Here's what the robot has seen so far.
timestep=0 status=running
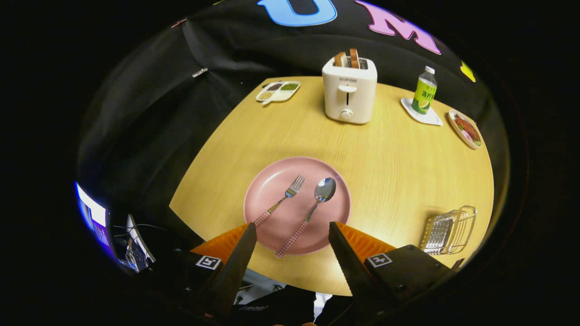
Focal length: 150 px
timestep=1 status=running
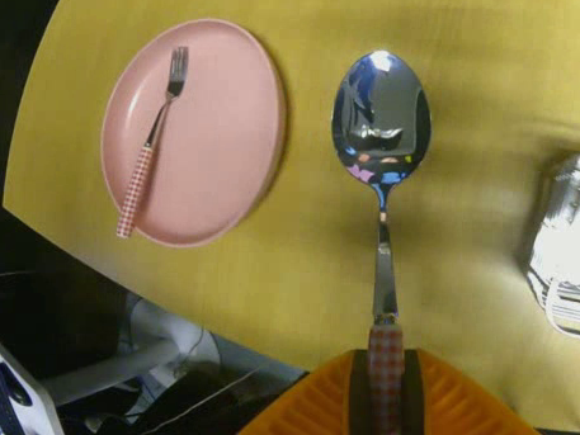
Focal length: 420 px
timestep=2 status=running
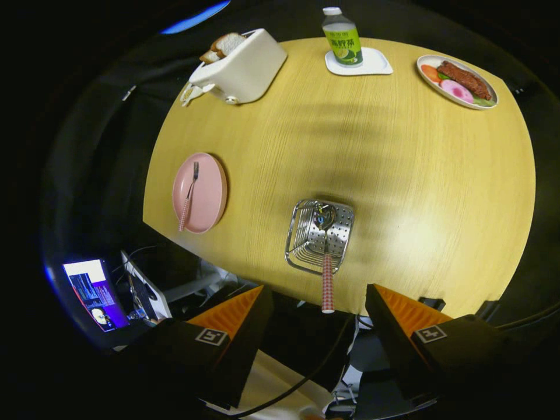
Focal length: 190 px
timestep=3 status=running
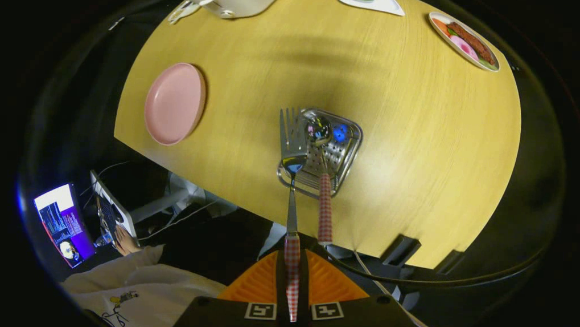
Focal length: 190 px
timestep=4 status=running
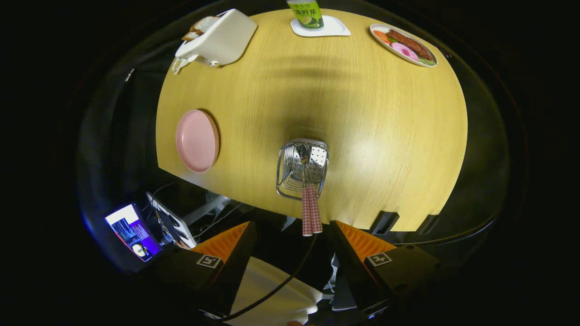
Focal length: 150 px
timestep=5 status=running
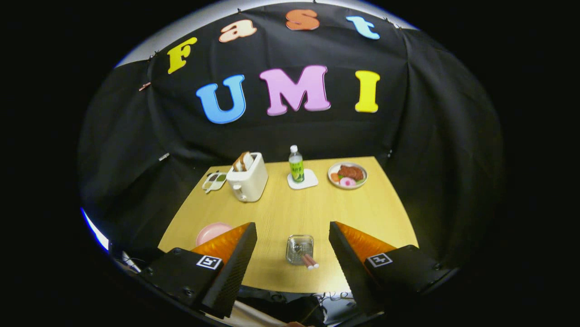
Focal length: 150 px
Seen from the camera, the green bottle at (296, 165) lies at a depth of 641mm.
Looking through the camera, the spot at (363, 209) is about 525mm away.
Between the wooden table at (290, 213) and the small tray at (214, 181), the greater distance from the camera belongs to the small tray.
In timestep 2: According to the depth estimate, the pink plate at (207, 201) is 422mm from the camera.
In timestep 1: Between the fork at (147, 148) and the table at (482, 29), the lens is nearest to the table.
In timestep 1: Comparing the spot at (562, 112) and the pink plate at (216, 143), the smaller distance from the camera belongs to the spot at (562, 112).
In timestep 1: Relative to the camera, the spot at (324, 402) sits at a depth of 106mm.
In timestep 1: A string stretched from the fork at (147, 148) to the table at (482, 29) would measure 289mm.
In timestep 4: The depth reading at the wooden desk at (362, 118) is 255mm.
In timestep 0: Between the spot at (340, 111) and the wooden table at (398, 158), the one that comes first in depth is the wooden table at (398, 158).
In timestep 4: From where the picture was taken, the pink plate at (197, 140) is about 366mm away.
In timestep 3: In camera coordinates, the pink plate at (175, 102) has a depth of 332mm.
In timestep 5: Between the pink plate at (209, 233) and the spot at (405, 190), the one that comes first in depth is the pink plate at (209, 233).
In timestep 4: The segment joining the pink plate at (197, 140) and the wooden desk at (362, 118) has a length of 435mm.
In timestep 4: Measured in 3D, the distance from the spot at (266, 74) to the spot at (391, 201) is 441mm.
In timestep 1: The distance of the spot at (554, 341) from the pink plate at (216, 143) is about 300mm.
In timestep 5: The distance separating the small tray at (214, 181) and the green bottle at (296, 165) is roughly 544mm.
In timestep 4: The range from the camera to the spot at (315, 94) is 266mm.
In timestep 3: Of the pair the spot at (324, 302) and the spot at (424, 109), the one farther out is the spot at (424, 109).
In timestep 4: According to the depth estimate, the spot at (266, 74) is 274mm from the camera.
